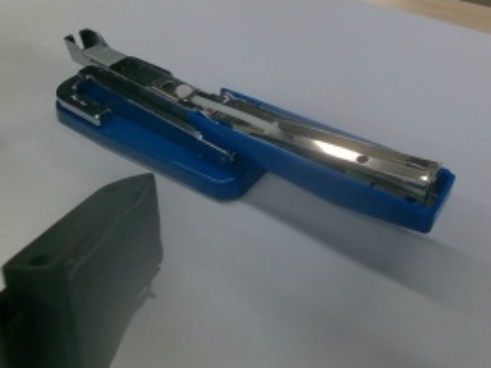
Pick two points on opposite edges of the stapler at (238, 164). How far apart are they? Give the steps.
Real span ~ 4.7 cm
Endpoints: (225, 199), (262, 102)
Apparent span = sqrt((262 - 225)**2 + (199 - 102)**2) = 104 px
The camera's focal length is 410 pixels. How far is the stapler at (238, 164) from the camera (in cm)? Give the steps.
Depth = focal length * real span / apparent span = 410 * 4.7 / 104 = 18.5 cm
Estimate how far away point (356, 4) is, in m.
0.34
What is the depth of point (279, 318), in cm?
14.6
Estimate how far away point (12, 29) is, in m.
0.32
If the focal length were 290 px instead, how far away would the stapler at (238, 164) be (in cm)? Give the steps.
Depth = focal length * real span / apparent span = 290 * 4.7 / 104 = 13.1 cm
